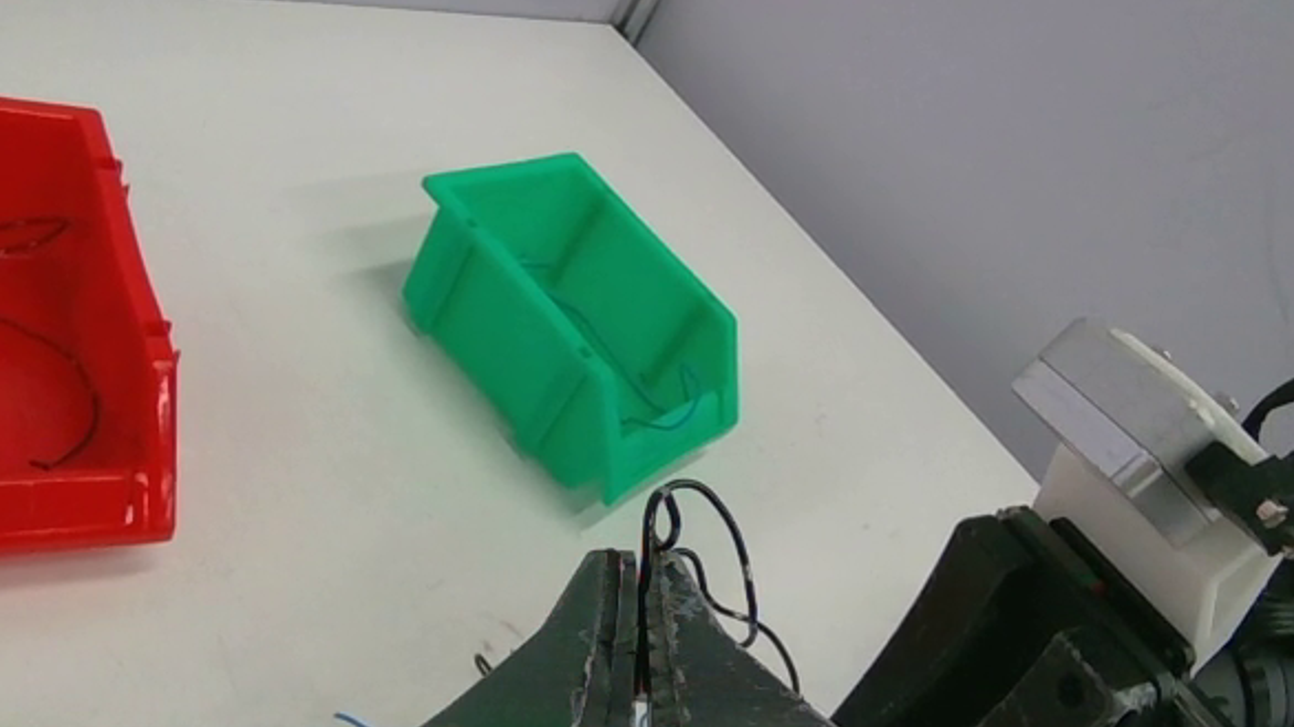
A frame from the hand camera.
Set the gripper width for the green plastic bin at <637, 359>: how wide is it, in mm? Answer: 133 millimetres
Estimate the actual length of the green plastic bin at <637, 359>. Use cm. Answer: 19.0 centimetres
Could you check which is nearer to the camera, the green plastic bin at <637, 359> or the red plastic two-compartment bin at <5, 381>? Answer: the red plastic two-compartment bin
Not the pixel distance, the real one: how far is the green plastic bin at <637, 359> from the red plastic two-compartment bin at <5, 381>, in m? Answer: 0.316 metres
